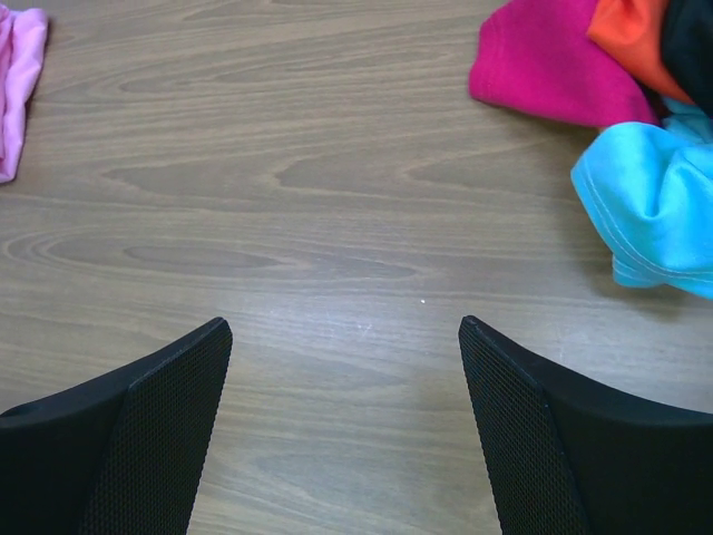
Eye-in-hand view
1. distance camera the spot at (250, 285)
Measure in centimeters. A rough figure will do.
34 cm
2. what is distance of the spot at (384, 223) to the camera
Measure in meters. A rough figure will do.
0.31 m
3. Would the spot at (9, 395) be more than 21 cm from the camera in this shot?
yes
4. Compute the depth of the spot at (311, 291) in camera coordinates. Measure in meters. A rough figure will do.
0.32 m
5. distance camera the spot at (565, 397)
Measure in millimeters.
80 mm
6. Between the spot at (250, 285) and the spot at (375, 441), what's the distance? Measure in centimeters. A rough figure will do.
15 cm
